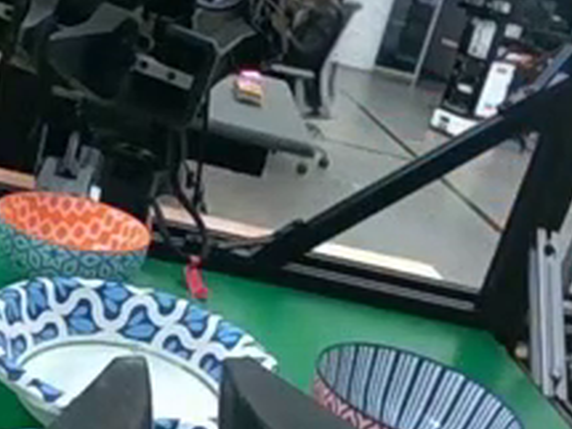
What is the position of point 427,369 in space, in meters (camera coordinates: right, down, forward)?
(0.086, 0.098, 0.572)

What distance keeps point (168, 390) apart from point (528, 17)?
14.387ft

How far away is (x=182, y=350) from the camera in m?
0.566

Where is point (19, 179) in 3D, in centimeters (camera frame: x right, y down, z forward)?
(-27.1, -3.6, 85.2)

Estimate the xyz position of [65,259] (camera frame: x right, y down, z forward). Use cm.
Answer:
(-15.4, 3.2, 58.7)

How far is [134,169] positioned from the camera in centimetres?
75.7

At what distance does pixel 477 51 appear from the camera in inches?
181.85

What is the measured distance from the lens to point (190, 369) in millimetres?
556

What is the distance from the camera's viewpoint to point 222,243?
0.821 m

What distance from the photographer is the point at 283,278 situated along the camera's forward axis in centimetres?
82.3

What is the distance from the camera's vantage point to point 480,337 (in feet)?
2.764

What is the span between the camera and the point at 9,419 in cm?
45.7

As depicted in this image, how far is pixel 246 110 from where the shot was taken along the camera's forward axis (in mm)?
1282

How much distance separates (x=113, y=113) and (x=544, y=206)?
39.3 cm
